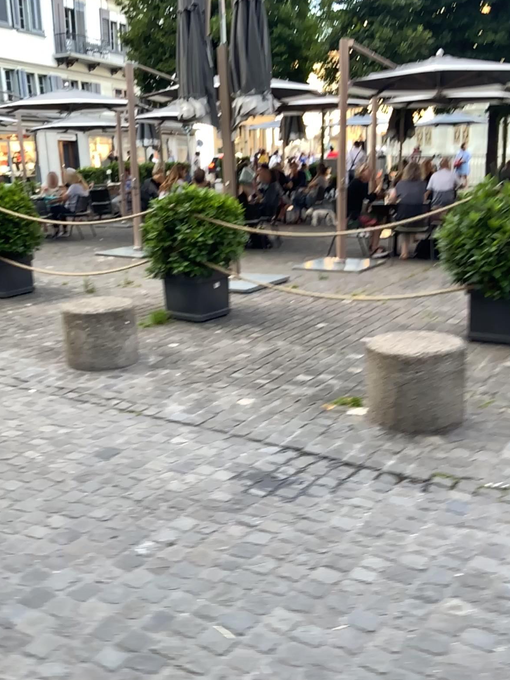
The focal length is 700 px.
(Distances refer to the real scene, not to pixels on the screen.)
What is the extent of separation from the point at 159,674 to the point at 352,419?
205 centimetres

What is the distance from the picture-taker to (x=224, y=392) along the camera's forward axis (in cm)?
415

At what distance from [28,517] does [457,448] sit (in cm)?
191

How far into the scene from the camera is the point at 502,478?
2.98 m

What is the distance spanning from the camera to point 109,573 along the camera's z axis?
231 centimetres

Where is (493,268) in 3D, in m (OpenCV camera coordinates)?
(1.62, -0.48, 4.78)

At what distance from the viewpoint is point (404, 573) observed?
7.52ft

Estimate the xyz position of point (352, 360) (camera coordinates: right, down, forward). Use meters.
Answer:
(0.66, 0.14, 4.75)

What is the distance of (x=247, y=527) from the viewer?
2.61 meters

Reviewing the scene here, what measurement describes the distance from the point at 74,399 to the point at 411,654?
2657mm

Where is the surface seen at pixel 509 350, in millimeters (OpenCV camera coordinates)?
(1741, 72, 4814)

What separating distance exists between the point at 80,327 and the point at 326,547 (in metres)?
2.72

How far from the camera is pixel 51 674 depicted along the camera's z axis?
73.0 inches

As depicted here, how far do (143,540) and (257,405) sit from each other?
4.95 ft

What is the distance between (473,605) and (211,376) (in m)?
2.60

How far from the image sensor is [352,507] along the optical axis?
275cm

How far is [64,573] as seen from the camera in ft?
7.60

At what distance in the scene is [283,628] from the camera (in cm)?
202
